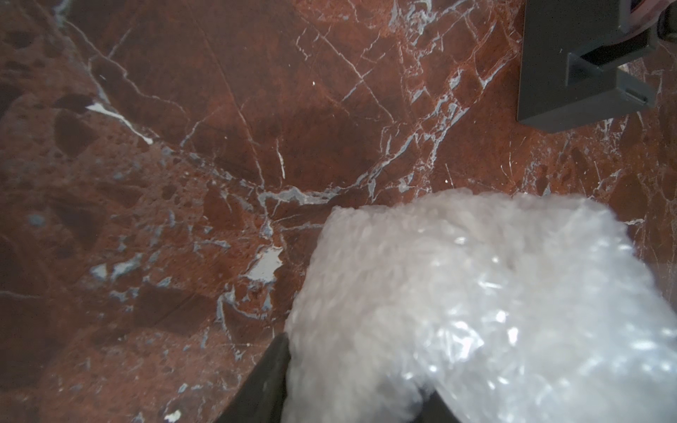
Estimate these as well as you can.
The bubble wrap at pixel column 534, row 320 - up or down from the tool axis in the wrist image?

Up

Is the bubble wrap found on the right side of the jaws from the camera's view?

Yes

